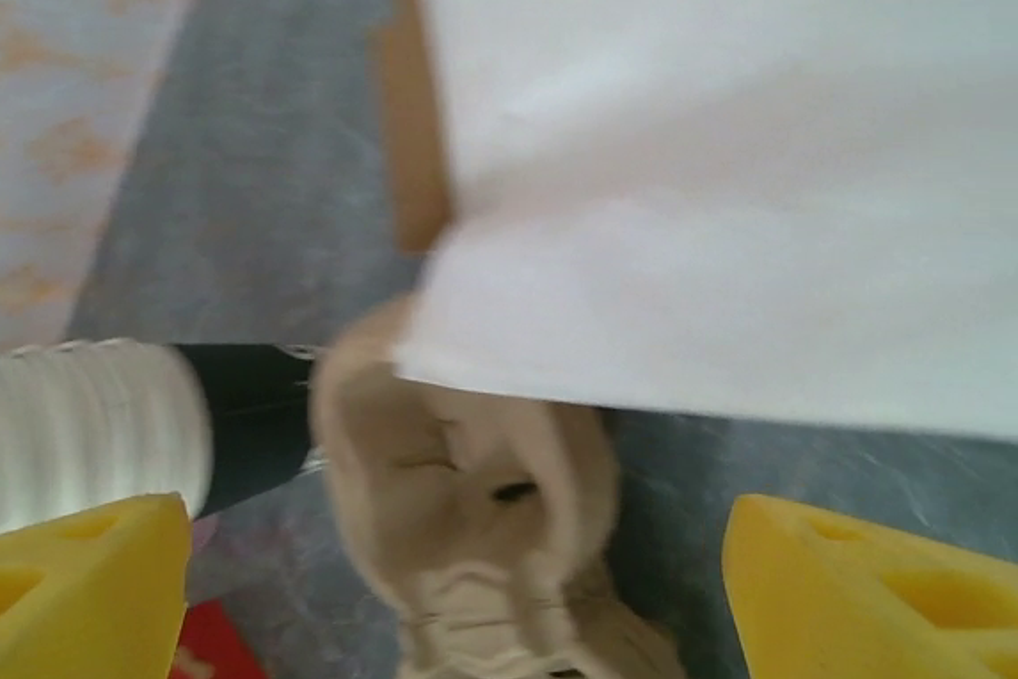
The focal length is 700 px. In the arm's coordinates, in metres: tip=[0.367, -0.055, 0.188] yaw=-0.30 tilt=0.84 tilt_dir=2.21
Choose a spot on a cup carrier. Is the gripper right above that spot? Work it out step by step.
Cup carrier: at (477, 496)
Spot straight below the gripper: (712, 422)
Gap right in the picture ≈ -0.112 m
Gap up in the picture ≈ -0.054 m
Picture right, in the arm's axes = (cos(yaw), sin(yaw)) = (cos(-0.30), sin(-0.30)) = (0.955, -0.296)
Picture up, in the arm's axes = (-sin(yaw), cos(yaw)) = (0.296, 0.955)
Move = gap right · picture right + gap up · picture up = -0.112 · (0.955, -0.296) + (-0.054) · (0.296, 0.955) = (-0.123, -0.018) m
New position = tip + move = (0.367, -0.055) + (-0.123, -0.018) = (0.244, -0.073) m
Distance to move = √((-0.123)² + (-0.018)²) = 0.124 m
Lined up (within 0.02 m)? 0.124 ≥ 0.02, so no
